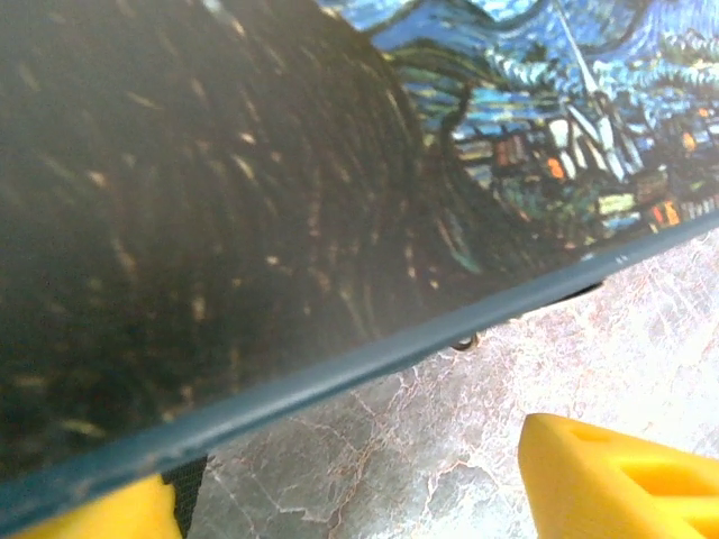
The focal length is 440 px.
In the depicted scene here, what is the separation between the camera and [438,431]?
123 millimetres

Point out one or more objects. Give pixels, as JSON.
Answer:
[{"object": "box", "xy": [338, 168]}]

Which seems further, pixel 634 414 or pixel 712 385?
pixel 712 385

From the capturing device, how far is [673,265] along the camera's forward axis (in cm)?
19.5

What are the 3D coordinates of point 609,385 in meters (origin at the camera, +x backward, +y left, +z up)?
(-0.157, -0.092, -0.041)

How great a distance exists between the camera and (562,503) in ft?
0.25

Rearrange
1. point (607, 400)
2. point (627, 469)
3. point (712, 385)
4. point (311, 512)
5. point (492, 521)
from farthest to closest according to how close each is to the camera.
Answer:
1. point (712, 385)
2. point (607, 400)
3. point (492, 521)
4. point (311, 512)
5. point (627, 469)

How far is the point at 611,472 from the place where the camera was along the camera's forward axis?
6.6 cm

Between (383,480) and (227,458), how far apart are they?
0.132ft

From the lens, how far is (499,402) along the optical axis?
13.5 centimetres

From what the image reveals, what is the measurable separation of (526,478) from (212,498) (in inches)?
2.63

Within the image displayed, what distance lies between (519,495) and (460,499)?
0.02 metres

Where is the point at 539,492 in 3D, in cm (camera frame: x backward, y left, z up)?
(-8.5, -3.6, -4.3)

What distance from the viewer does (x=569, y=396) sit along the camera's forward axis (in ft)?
0.48

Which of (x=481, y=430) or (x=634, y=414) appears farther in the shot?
(x=634, y=414)

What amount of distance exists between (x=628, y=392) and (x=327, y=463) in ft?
0.39

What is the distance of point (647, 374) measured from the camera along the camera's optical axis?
0.17 m

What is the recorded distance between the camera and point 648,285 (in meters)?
0.18
